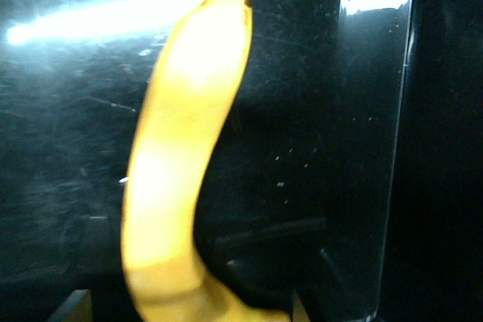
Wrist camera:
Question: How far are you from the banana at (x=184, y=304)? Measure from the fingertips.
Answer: 0.3 in

